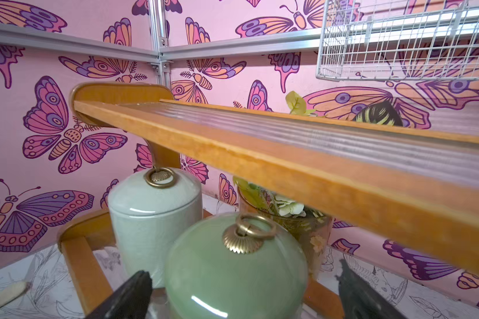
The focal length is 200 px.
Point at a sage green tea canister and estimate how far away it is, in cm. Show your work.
Position in the image: (237, 269)
Endpoints: (165, 280), (307, 280)
Size in the image = 307 - 165 = 142 px
Real size ≈ 7.1 cm
Depth = focal length * real size / size in the image = 200 * 7.1 / 142 = 10.0 cm
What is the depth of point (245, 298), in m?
0.084
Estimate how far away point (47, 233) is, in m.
0.481
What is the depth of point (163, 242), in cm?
15.2
